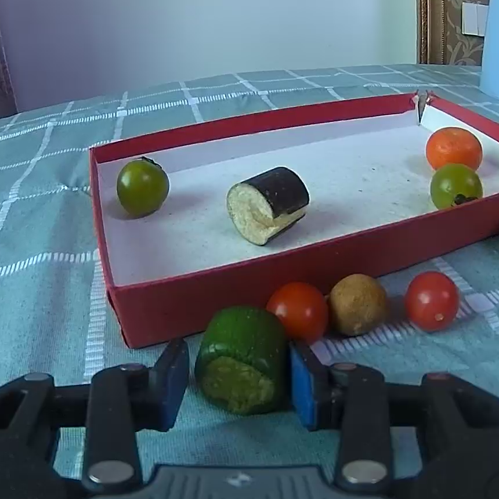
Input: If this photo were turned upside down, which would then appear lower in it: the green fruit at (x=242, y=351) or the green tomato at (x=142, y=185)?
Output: The green tomato
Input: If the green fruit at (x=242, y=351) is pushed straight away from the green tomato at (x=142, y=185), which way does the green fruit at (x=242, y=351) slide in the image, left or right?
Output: Right
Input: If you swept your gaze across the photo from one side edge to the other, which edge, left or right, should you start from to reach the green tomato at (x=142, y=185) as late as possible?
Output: Right
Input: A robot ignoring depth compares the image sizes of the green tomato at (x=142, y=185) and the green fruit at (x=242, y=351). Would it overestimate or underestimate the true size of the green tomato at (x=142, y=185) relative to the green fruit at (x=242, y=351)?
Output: Underestimate
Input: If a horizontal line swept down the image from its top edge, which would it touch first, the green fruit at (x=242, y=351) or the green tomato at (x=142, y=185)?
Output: The green tomato
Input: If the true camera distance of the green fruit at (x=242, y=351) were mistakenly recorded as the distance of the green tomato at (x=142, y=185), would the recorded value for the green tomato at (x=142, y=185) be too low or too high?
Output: Too low
